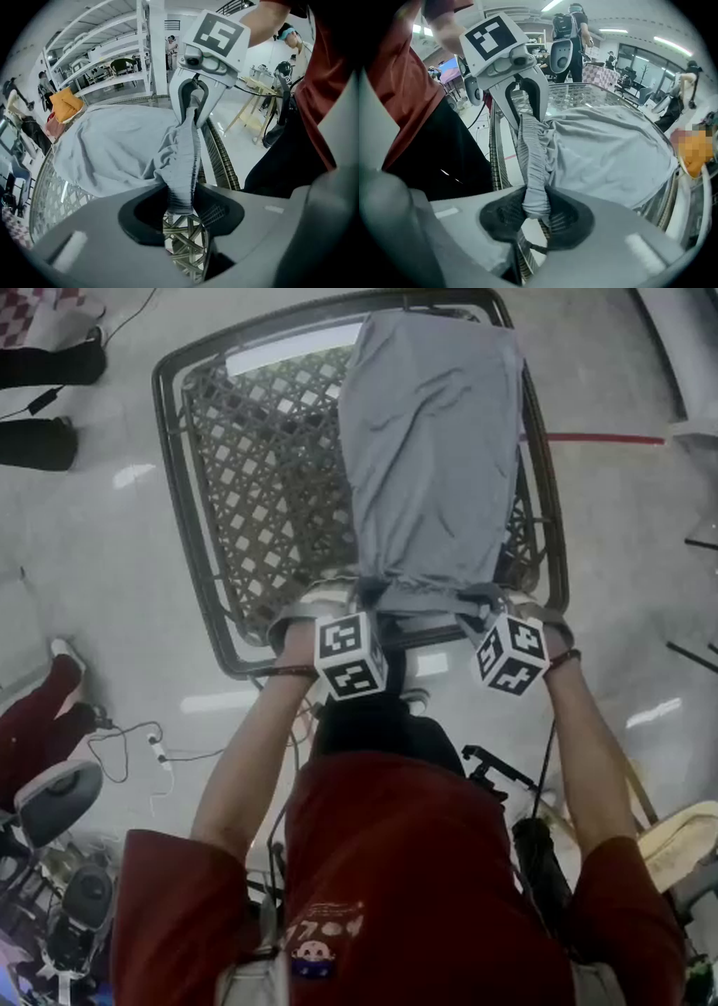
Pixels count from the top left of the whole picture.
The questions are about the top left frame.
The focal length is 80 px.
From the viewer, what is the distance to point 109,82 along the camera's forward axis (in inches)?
38.92

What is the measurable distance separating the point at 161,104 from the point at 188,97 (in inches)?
6.77

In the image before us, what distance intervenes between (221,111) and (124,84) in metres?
2.521

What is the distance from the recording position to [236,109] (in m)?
1.625

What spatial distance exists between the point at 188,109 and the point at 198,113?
0.088ft

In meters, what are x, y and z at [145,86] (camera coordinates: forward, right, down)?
(1.091, -0.496, -0.841)

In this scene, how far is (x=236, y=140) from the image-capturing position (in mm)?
1112

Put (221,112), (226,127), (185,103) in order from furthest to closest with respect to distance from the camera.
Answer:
(221,112) > (226,127) > (185,103)

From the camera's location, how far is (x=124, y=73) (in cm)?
140.0

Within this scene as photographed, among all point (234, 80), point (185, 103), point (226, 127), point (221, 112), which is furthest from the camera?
point (221, 112)

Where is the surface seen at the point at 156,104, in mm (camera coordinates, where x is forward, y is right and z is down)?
(306, -84, -142)

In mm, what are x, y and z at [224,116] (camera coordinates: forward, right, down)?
(1449, 874, -482)

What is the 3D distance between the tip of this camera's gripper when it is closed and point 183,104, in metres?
0.127

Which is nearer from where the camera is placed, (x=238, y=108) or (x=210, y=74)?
(x=210, y=74)

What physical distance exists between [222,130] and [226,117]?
407 mm

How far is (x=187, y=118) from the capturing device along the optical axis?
15.0 centimetres

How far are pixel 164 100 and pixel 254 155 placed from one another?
135.4 cm

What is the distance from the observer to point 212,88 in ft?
0.378

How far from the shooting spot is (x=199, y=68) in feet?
0.346

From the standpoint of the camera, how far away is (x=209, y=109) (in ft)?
0.431

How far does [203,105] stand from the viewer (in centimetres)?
13.3

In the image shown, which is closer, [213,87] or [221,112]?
[213,87]

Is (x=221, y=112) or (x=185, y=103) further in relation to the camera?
(x=221, y=112)

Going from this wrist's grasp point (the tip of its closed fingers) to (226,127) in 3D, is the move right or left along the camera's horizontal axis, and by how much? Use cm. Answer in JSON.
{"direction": "right", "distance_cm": 78.6}

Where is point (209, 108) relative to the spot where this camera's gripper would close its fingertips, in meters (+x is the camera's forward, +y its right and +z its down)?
(0.020, 0.044, -0.108)

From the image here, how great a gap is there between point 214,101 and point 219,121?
1.419 m
